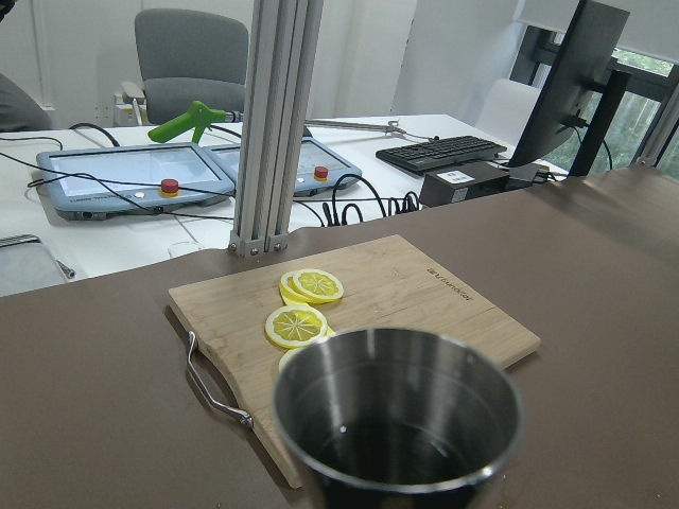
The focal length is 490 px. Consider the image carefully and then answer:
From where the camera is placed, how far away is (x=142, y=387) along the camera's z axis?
408 millimetres

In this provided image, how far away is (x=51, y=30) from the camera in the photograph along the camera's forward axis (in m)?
1.975

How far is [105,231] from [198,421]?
486mm

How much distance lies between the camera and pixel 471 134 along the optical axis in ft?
5.390

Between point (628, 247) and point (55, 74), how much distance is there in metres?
2.215

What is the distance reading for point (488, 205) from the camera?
0.880 meters

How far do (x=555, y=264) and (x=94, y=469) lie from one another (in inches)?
25.50

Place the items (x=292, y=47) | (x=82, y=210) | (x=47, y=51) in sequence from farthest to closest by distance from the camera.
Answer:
(x=47, y=51) > (x=82, y=210) > (x=292, y=47)

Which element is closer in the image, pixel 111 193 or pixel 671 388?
pixel 671 388

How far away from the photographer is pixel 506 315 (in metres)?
0.571

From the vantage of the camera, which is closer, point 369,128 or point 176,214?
point 176,214

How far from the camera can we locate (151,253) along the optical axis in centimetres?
74.1

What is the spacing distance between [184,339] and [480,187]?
2.654ft

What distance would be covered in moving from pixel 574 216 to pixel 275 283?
641mm

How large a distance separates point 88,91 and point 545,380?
7.523 ft

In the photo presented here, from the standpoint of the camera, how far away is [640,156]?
1.311m

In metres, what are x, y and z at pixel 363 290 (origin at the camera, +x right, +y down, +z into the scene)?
(0.026, 0.037, 0.559)

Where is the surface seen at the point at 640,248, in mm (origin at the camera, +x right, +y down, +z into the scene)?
(519, -15, 852)

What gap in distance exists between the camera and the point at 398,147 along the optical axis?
4.330 ft

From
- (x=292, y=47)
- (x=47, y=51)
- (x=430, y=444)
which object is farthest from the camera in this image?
(x=47, y=51)

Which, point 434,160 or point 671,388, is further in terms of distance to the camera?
point 434,160

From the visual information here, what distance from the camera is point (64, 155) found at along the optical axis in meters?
0.895

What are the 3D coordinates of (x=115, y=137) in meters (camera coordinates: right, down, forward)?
(-0.478, -0.255, 1.048)
